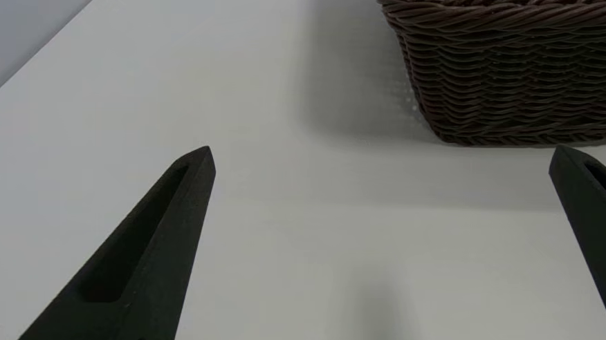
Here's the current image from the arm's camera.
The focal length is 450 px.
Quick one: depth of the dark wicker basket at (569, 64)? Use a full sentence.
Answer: The dark wicker basket at (569, 64) appears at a camera distance of 21.0 cm.
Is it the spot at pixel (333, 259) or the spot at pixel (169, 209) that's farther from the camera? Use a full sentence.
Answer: Of the two, the spot at pixel (333, 259) and the spot at pixel (169, 209), the farther is the spot at pixel (333, 259).
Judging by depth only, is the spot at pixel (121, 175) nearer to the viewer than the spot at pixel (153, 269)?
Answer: no
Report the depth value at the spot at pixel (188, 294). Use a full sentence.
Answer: The picture puts the spot at pixel (188, 294) at a depth of 21.1 cm.
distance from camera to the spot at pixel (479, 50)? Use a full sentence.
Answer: Seen from the camera, the spot at pixel (479, 50) lies at a depth of 20.6 cm.
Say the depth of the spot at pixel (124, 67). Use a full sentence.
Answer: From the viewpoint of this photo, the spot at pixel (124, 67) is 37.3 cm away.
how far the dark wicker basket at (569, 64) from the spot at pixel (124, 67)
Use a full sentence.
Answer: The estimated distance from the spot at pixel (124, 67) to the dark wicker basket at (569, 64) is 32.0 cm.
